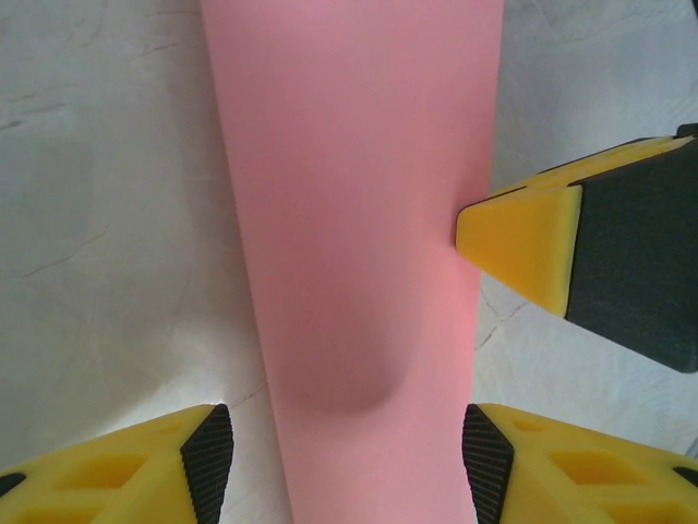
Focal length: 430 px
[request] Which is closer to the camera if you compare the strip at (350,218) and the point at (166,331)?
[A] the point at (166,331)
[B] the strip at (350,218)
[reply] A
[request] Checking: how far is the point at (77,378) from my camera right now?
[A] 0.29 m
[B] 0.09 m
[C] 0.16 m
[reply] B
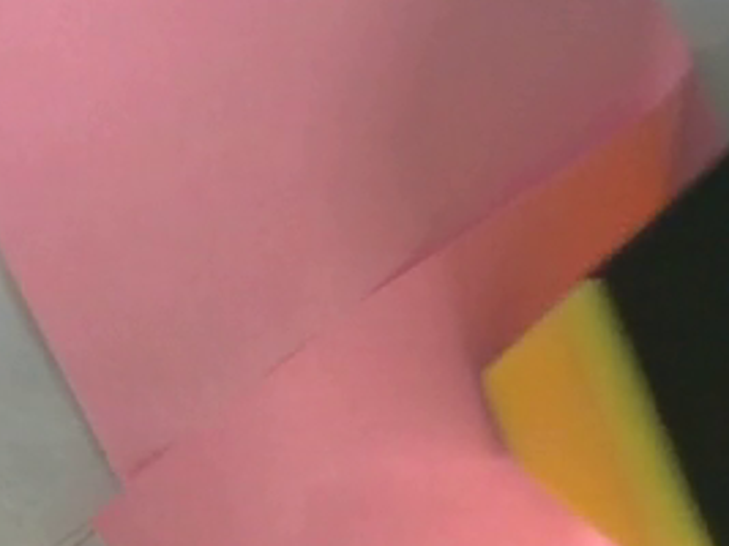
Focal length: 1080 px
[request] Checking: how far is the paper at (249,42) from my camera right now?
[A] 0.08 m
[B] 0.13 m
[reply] B
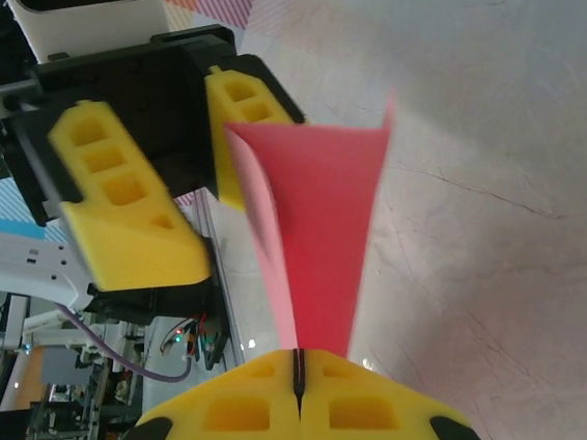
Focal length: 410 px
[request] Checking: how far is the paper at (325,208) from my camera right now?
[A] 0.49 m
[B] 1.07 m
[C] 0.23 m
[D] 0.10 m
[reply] D
